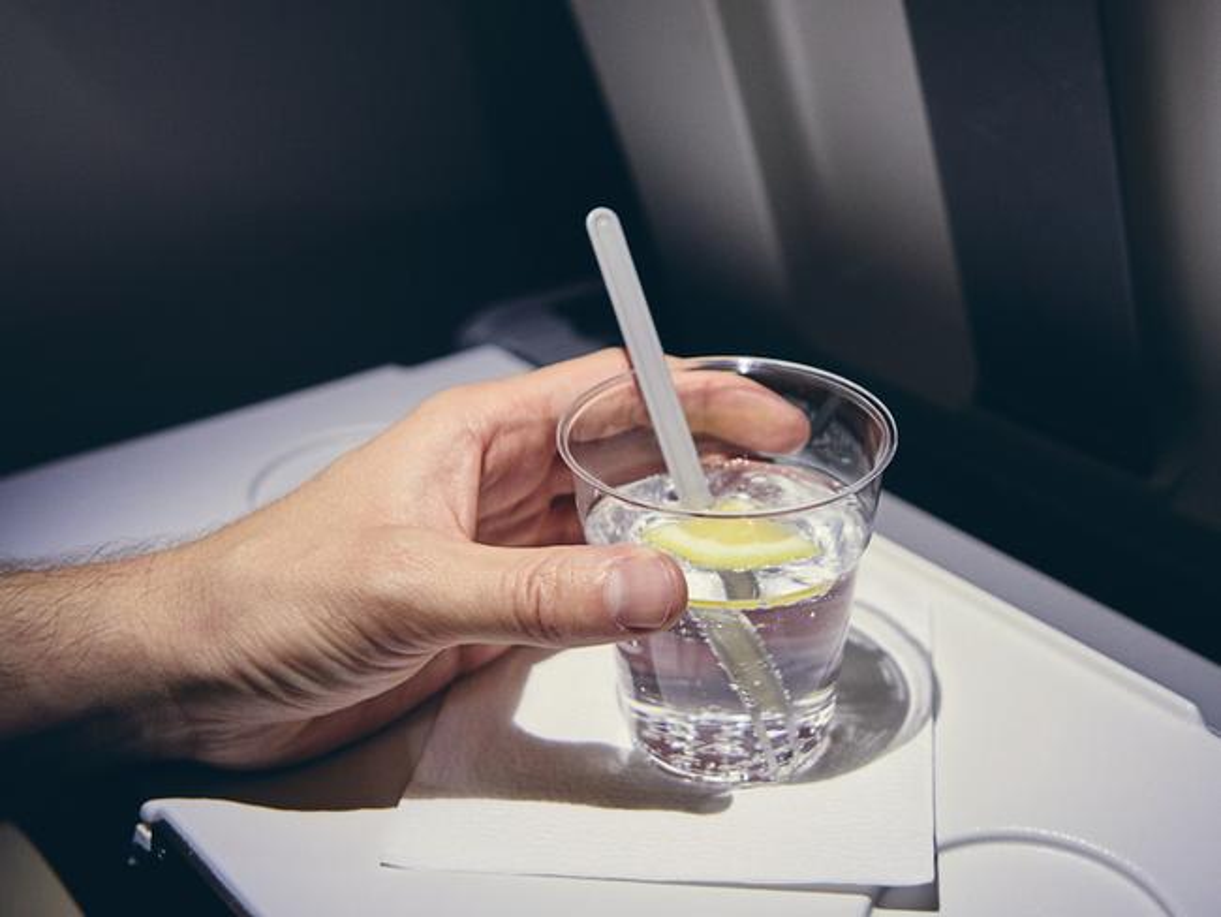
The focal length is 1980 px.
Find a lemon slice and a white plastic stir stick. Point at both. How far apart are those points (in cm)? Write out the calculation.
Lemon slice: pixel (731, 542), depth ≈ 43.6 cm
White plastic stir stick: pixel (692, 483), depth ≈ 46.7 cm
Gap in the image plane ≈ 1.5 cm
Depth gap = 46.7 - 43.6 = 3.1 cm
Distance = sqrt(gap in the image plane^2 + depth gap^2) = sqrt(1.5^2 + 3.1^2) = 3.4 cm
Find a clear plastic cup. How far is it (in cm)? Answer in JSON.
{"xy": [739, 553], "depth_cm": 43.6}
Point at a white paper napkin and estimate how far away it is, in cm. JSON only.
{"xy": [658, 825], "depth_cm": 44.0}
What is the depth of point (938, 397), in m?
0.596
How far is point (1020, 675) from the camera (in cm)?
47.7
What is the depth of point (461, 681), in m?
0.490
